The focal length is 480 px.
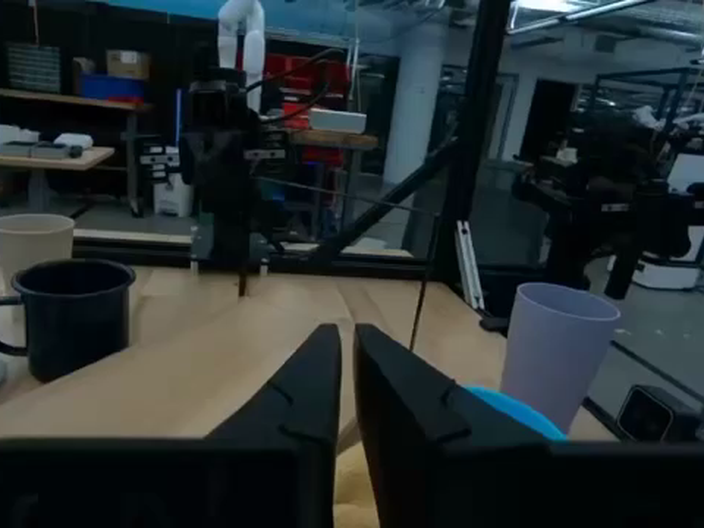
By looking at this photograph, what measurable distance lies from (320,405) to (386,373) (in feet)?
0.05

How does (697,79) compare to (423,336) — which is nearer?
(423,336)

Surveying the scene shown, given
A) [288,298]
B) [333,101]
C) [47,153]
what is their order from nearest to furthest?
[288,298], [47,153], [333,101]

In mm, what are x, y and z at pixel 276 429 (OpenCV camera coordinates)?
(-10, 21, 59)

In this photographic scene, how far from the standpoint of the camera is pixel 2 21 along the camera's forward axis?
400.4cm

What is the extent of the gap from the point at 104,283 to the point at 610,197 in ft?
2.24

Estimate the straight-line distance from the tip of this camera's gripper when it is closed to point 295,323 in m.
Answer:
0.39

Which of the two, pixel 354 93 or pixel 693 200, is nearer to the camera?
pixel 693 200

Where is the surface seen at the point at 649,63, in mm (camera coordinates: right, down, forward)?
(3141, -2127, 5306)

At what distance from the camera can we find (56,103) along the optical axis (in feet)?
13.58

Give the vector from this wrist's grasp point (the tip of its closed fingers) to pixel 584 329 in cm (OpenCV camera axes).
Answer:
(17.3, 2.9, 26.1)

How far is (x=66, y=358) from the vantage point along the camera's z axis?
391 millimetres

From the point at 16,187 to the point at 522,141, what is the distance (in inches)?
196.73

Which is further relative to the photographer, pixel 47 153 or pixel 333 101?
pixel 333 101

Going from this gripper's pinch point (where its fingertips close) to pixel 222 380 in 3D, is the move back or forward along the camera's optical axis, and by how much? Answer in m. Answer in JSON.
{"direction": "forward", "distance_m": 0.256}

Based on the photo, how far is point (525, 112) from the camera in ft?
17.76

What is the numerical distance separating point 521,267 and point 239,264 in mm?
517

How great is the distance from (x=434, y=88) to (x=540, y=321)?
5.30 m

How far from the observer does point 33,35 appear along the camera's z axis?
4.11 meters

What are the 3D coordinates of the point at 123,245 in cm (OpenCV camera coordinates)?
(-37.1, -3.0, 74.2)

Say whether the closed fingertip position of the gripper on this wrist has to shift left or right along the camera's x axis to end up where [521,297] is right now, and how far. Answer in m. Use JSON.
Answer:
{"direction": "right", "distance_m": 0.136}

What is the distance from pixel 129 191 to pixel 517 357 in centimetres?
468.9

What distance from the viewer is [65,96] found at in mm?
4117

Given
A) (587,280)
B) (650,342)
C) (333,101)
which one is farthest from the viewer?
(333,101)

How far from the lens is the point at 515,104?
5.37 metres

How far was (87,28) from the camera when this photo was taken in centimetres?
428.5

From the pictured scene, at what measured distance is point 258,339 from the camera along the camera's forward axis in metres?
0.44
